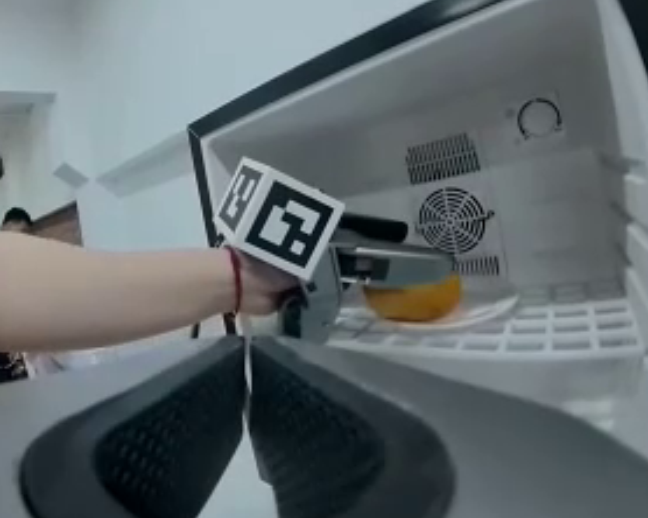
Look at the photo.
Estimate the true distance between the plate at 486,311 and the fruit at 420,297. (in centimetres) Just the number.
6.6

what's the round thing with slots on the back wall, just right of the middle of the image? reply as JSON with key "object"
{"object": "fan vent"}

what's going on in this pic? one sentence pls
Someone's arm is reaching into an open fridge-like compartment with a marker-tagged gripper, up to an orange object on a white plate, seen from another gripper's camera.

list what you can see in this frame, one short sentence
A forearm with a red wristband, a hand-held gripper with a marker cube, an orange object on a white plate, a fridge interior with a white rack, and dark gripper jaws up front.

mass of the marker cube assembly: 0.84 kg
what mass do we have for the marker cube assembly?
The marker cube assembly is listed at 0.84 kg.

